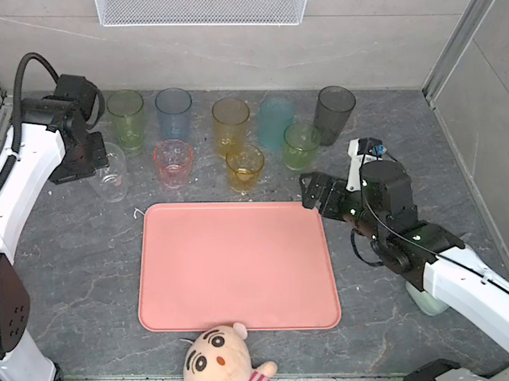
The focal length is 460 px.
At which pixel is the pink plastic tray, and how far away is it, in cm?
(261, 265), 90.5 cm
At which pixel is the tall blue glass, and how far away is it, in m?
(173, 105), 1.023 m
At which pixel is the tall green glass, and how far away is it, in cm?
(130, 128), 106.7 cm
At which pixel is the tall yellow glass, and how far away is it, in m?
(231, 121), 0.989 m
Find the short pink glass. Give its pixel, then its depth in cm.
(173, 158), 106.7 cm
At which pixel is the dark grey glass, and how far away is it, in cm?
(333, 110), 102.0 cm
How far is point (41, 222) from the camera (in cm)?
98.6
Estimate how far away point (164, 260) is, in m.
0.923
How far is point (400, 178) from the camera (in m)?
0.625
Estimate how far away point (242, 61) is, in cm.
120.2
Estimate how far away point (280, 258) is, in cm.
91.6
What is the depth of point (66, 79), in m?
0.682
